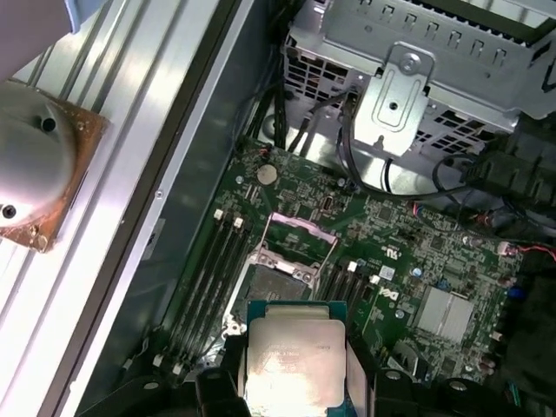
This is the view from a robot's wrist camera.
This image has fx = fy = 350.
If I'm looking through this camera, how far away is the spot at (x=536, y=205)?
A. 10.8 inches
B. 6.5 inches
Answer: A.
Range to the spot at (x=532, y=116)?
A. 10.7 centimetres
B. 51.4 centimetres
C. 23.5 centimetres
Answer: C.
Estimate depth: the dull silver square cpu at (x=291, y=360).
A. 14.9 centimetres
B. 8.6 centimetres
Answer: A.
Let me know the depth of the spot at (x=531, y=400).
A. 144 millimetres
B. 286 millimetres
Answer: B.
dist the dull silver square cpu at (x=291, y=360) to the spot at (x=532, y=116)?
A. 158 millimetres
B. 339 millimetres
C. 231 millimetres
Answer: C.
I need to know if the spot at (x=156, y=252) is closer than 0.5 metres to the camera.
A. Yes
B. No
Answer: A.
